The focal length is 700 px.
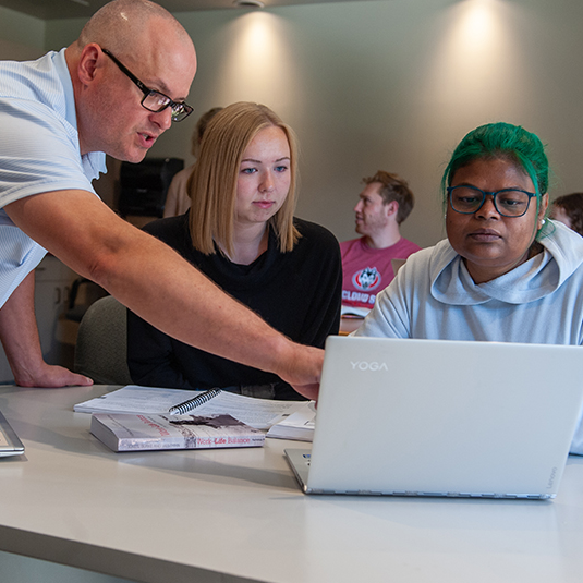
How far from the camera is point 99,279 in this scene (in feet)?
3.35

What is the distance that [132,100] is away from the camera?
140cm

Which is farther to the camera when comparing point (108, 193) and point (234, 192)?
point (108, 193)

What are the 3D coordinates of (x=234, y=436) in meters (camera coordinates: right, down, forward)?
(-0.09, 0.24, 1.17)

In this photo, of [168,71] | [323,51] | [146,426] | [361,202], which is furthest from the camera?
[323,51]

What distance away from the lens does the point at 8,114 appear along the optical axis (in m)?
1.14

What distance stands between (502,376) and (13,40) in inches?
226

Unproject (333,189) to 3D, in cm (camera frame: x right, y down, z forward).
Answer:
(30, -72, 494)

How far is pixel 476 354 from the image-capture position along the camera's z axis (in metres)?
0.89

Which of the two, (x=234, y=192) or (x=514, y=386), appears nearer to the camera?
(x=514, y=386)

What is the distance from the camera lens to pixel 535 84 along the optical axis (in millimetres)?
4394

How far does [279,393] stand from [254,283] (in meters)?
0.34

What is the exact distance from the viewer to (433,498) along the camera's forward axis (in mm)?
976

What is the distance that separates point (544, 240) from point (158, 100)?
0.84 m

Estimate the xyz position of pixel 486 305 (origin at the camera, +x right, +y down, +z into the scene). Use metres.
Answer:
(0.42, 0.03, 1.49)

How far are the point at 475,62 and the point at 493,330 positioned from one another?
3512 mm

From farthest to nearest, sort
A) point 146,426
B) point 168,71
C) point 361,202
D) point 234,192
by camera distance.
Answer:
point 361,202 → point 234,192 → point 168,71 → point 146,426

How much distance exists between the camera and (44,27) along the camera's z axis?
5810 millimetres

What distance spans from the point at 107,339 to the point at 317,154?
3197 millimetres

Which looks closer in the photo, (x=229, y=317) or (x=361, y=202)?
(x=229, y=317)

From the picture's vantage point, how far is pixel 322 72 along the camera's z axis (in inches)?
194

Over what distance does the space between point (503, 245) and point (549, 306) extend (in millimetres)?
155

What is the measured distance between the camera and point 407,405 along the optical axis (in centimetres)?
91
